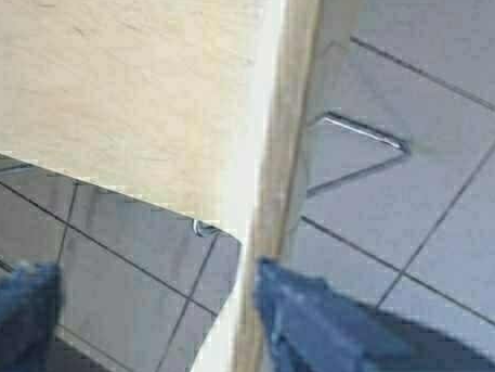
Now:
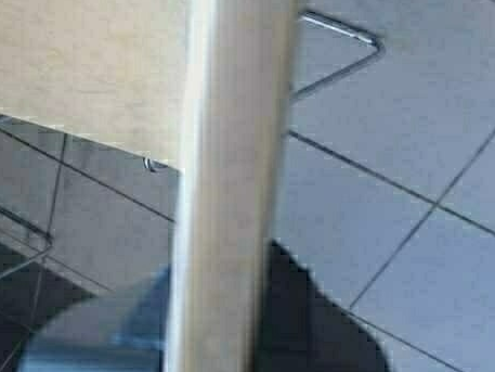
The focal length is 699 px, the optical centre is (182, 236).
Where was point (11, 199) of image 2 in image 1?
[19, 259]
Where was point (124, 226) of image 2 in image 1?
[120, 287]
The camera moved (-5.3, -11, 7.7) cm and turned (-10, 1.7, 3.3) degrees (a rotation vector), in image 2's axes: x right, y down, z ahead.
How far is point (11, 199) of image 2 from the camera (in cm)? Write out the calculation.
In image 1: (19, 259)
Lens distortion: small
Without the rotation = (19, 259) rotated by (10, -1.7, -3.3) degrees = (-6, 146)
Disparity in y = 146 - 199 = -53 px
Pixels from centre = 146 - 236 = -90 px
Depth = (focal length * move down - pixels from centre * move ahead) / disparity = (699 * (-11) - (-90) * 7.7) / (-53) = (-7689 - (-693)) / (-53) = -6996 / (-53) = 132.0 cm
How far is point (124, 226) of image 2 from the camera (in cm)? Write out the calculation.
In image 1: (120, 287)
Lens distortion: small
Without the rotation = (120, 287) rotated by (10, -1.7, -3.3) degrees = (98, 169)
Disparity in y = 169 - 226 = -57 px
Pixels from centre = 169 - 236 = -67 px
Depth = (focal length * move down - pixels from centre * move ahead) / disparity = (699 * (-11) - (-67) * 7.7) / (-57) = (-7689 - (-515.9)) / (-57) = -7173.1 / (-57) = 125.8 cm
